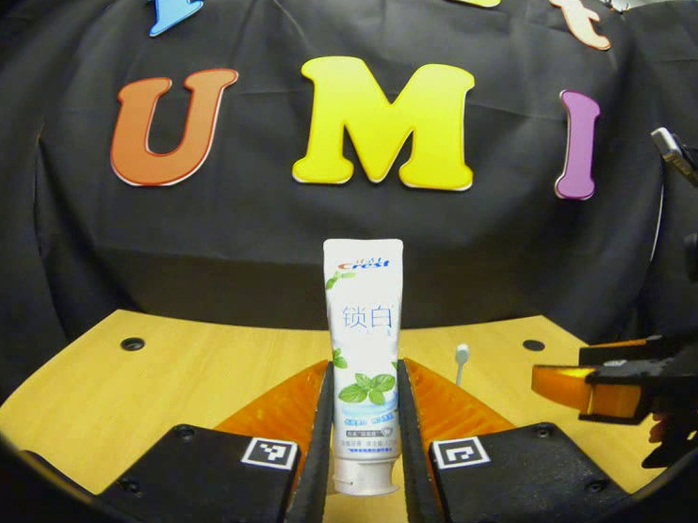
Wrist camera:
As the crow flies, the surface at [414, 37] to the desktop near [147, 386] is 870mm.
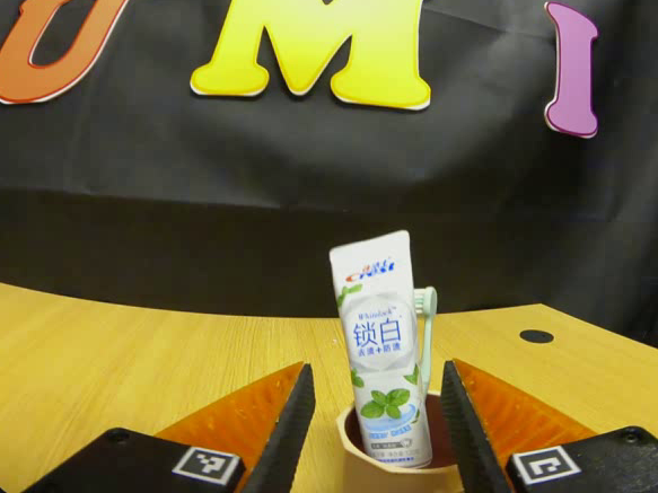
As the crow flies, the white toothpaste tube near [383, 349] to the surface at [437, 124] is 438mm.
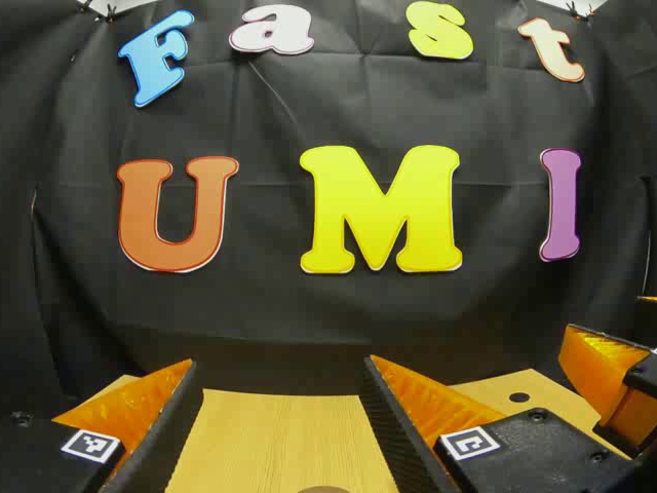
As the crow flies, the surface at [175, 326] to the surface at [308, 366] is 300mm.
